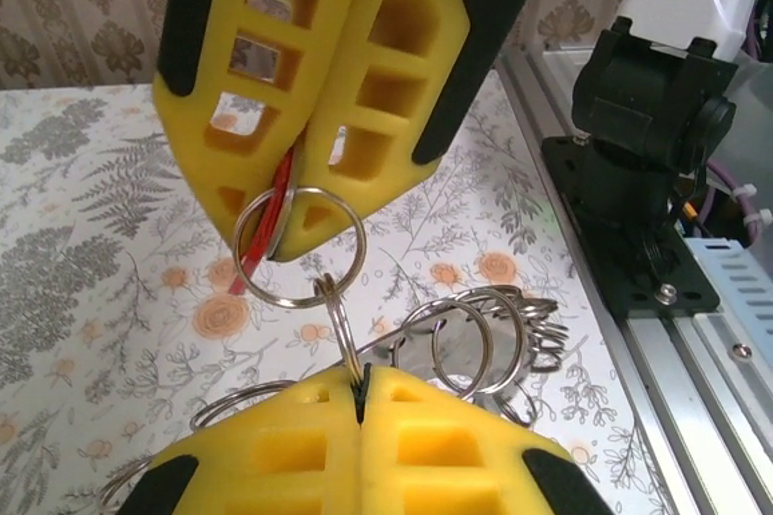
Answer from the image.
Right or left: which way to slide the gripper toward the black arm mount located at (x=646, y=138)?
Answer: Right.
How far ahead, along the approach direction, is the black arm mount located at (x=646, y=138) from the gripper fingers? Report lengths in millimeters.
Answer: 233 millimeters.
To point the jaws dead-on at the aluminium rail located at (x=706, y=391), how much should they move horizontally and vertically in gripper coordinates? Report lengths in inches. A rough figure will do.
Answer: Right by 8 inches / down by 6 inches.
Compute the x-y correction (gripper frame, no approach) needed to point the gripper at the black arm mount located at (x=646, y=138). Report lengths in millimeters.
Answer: Right by 179 millimeters / down by 30 millimeters.
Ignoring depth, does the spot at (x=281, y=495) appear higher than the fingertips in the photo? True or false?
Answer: False.
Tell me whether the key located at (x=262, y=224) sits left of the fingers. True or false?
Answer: True.
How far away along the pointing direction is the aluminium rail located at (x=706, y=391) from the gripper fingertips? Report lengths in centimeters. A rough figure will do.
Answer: 16 centimeters.
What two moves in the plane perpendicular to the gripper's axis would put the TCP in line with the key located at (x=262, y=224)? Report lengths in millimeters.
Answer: Left by 17 millimeters / up by 28 millimeters.
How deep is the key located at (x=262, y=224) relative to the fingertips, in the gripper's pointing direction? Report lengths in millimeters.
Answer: 13 millimeters.
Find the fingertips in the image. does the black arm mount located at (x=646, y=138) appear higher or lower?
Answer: Higher.
